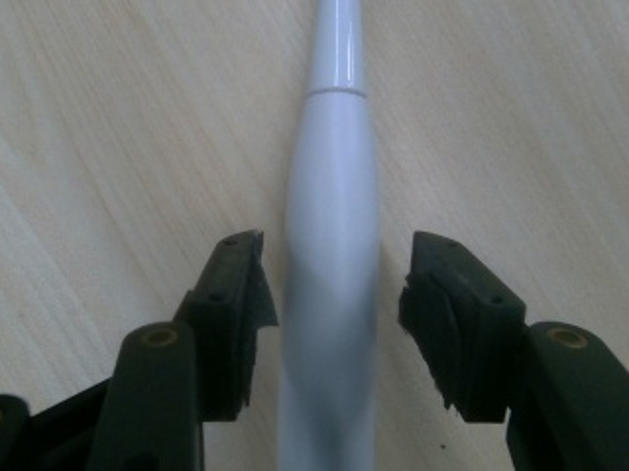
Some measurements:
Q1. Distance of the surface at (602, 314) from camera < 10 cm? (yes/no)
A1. No.

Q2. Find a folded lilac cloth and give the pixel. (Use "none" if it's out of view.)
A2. none

